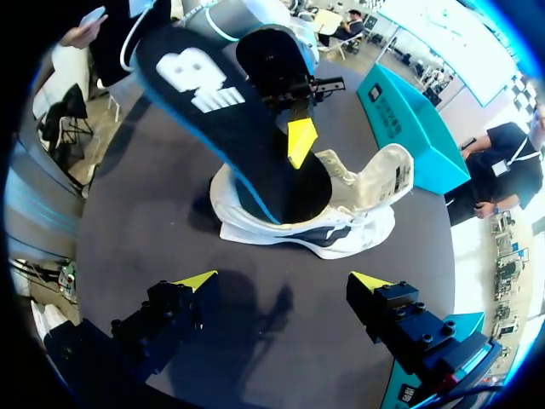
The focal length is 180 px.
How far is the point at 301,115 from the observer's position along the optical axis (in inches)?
5.58

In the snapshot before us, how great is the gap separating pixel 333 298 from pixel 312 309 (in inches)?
1.50

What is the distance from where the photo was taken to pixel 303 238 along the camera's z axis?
22.1 centimetres

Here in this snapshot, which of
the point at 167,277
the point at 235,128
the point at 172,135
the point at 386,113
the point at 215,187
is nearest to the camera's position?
the point at 235,128

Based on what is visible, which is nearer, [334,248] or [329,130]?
[334,248]

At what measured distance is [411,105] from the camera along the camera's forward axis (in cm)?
48.6

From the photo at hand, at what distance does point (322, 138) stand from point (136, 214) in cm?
37.9

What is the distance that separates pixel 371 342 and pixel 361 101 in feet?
2.110

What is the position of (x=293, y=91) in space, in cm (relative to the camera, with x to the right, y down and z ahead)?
(0.9, -12.2, 15.7)

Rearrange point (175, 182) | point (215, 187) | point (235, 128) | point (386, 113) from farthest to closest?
point (386, 113) > point (175, 182) > point (215, 187) > point (235, 128)

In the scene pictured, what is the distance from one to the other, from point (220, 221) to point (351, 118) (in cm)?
41.5

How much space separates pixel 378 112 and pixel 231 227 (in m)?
0.467

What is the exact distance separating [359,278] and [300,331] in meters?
0.194

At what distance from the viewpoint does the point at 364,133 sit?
1.335ft

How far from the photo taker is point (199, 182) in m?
0.258

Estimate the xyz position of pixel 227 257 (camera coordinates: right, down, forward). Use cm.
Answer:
(-7.9, 6.7, 23.4)

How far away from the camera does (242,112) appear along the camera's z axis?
0.096 metres

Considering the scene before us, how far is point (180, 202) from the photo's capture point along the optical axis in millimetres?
240

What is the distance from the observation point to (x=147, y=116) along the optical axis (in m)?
0.270

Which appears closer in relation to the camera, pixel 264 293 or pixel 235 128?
pixel 235 128

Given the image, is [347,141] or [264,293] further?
[347,141]

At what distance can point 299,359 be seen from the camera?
204 millimetres

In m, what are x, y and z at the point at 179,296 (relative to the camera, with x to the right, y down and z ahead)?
(-0.046, 0.038, 0.062)
